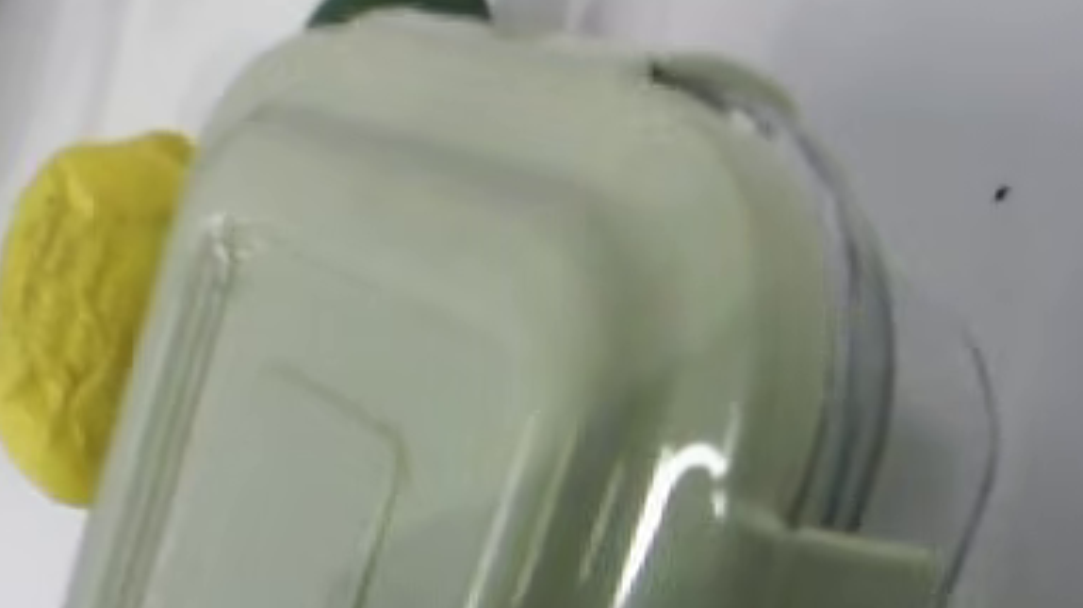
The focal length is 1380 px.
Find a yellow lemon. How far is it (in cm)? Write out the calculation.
Pixel: (91, 221)
Endpoints: (21, 469), (114, 143)
Apparent span = sqrt((114 - 21)^2 + (469 - 143)^2) = 339 px
Real span ≈ 5.9 cm
Depth = focal length * real span / apparent span = 1380 * 5.9 / 339 = 24.0 cm
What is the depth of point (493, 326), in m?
0.114
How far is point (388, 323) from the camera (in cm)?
12.5
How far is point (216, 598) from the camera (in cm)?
14.5
